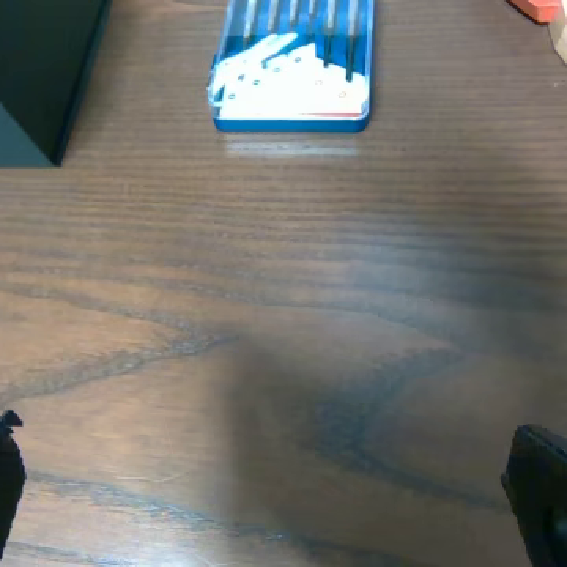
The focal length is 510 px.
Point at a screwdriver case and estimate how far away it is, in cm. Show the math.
Pixel: (290, 76)
Opposite edges: (213, 66), (370, 66)
Size in the image = 370 − 213 = 157 px
Real size ≈ 7.2 cm
Depth = focal length × real size / size in the image = 510 × 7.2 / 157 = 23.4 cm
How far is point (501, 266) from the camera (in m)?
0.186
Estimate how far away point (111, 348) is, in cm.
19.3
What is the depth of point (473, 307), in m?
0.182
